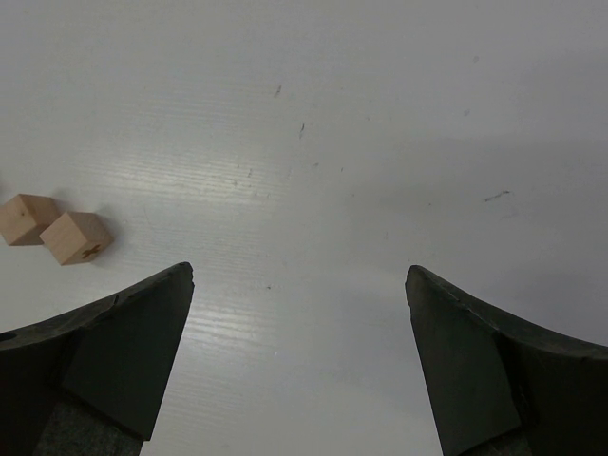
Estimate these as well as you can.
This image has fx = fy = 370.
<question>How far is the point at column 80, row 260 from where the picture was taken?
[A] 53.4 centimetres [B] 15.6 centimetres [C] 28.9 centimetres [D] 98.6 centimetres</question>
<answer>C</answer>
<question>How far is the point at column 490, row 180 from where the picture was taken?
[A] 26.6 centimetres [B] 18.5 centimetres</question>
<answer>A</answer>
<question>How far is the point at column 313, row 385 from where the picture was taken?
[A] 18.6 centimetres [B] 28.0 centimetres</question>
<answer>B</answer>
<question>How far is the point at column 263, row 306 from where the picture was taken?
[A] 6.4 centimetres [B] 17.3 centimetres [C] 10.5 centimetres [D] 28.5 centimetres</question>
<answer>D</answer>
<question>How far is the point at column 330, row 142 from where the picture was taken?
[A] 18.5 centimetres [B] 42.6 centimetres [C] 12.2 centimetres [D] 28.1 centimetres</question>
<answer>D</answer>
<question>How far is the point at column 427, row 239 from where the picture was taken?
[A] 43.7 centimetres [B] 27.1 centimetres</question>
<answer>B</answer>
